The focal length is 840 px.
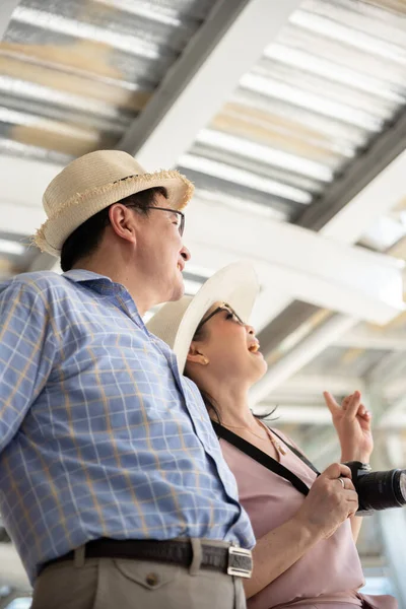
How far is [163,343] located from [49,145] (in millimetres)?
2369

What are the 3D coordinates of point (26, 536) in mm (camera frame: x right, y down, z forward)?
(-318, 418, 1512)

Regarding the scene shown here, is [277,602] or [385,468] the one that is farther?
[385,468]

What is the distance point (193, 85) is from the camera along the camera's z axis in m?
3.56

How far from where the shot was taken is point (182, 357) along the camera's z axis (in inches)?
98.8

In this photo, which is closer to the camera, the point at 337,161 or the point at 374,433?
the point at 337,161

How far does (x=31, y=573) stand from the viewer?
1.54 metres

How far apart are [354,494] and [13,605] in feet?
23.1

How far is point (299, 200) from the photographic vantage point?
15.4 feet

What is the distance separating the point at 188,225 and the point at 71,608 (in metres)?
2.98

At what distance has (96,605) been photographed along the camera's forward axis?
4.58 feet

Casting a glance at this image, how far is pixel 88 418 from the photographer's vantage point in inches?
61.9

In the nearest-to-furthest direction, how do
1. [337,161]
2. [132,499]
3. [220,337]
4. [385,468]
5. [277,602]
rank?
[132,499]
[277,602]
[220,337]
[337,161]
[385,468]

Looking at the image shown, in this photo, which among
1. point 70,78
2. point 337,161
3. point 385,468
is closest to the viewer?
point 70,78

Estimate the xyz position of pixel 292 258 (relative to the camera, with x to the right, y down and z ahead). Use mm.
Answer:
(495, -255, 4621)

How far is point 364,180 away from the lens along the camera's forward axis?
435 cm

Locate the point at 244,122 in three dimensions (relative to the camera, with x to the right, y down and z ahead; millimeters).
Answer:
(201, -889, 4090)

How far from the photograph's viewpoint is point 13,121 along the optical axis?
3.87m

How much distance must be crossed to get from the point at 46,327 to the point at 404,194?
312 cm

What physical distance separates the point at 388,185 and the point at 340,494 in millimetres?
2491

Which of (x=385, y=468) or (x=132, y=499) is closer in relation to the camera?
(x=132, y=499)

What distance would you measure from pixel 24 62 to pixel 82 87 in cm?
29

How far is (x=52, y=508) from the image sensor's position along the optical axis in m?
1.48
